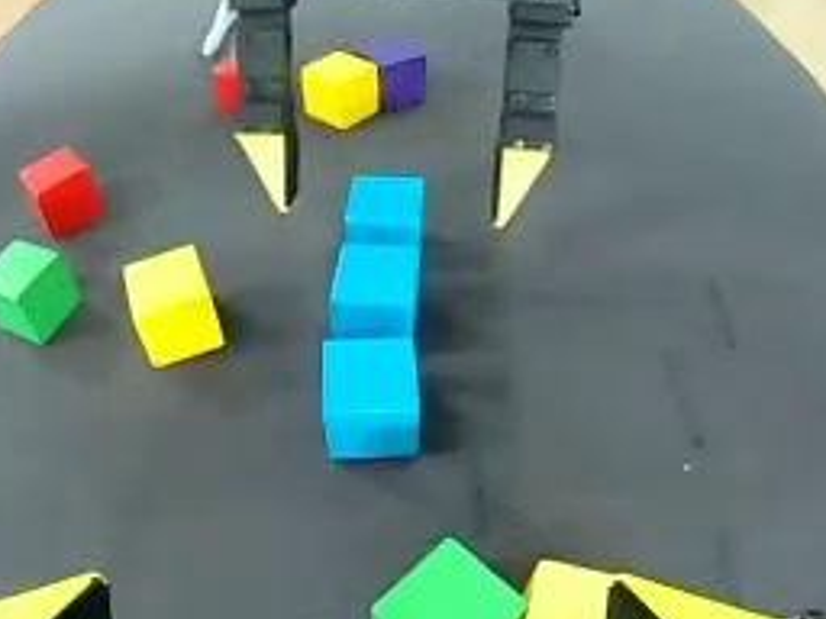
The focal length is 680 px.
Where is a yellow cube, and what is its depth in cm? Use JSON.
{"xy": [179, 324], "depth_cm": 24.7}
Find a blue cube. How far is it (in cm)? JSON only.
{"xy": [372, 372], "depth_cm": 21.7}
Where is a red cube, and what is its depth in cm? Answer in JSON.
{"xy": [62, 191], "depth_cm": 29.9}
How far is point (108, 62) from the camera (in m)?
0.442
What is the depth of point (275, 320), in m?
0.273
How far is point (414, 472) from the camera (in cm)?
22.7
